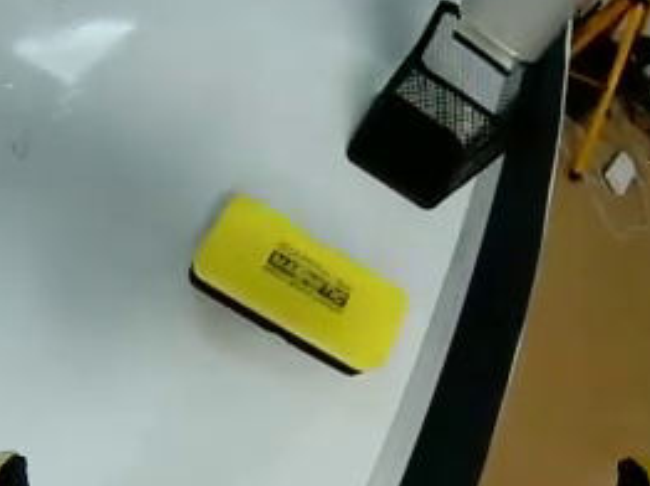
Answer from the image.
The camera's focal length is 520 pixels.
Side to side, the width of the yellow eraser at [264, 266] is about 5.2cm.
